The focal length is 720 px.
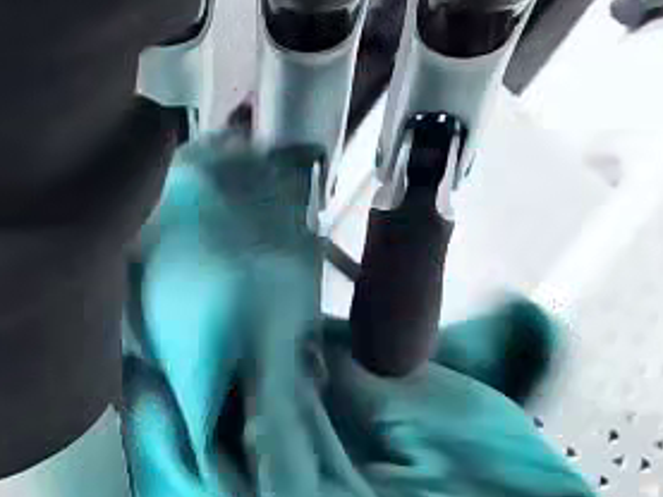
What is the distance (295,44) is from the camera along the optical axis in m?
0.149

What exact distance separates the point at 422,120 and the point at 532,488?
10.8cm

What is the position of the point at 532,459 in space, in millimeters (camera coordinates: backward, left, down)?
(-195, -51, 55)

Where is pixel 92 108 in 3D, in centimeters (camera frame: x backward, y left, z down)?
(-6.7, 2.2, -1.3)

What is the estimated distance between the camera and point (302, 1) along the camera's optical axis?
0.134 meters

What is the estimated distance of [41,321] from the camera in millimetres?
75

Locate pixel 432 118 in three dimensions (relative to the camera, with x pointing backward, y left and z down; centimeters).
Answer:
(-14.0, -1.7, -2.3)

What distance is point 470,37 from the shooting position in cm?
12.9

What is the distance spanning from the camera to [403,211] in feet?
0.491

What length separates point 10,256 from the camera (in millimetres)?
67

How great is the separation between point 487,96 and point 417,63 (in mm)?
14

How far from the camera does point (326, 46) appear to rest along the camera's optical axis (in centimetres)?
14.7

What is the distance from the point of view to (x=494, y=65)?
0.449ft

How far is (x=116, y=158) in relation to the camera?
7.3cm
